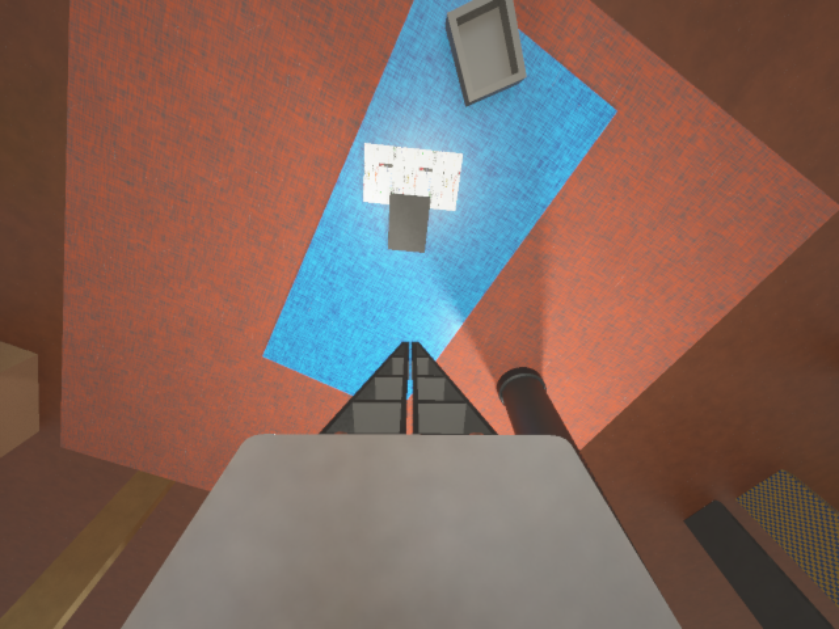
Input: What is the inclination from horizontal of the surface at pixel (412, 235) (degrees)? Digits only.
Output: 9
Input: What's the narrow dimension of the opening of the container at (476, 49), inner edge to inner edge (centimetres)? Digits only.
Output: 5
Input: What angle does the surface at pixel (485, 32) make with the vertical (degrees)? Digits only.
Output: 90
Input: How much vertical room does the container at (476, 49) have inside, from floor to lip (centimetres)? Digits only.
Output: 3
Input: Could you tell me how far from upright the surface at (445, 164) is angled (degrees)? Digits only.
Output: 90
